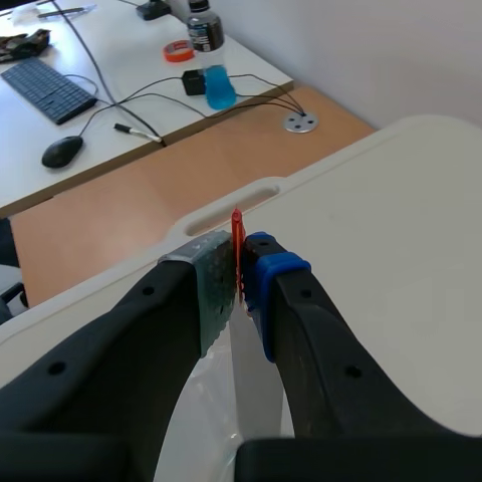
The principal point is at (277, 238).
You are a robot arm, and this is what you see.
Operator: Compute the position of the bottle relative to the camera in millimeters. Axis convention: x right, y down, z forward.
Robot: (-138, -412, 749)
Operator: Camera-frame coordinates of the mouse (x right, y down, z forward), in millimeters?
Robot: (-449, -184, 816)
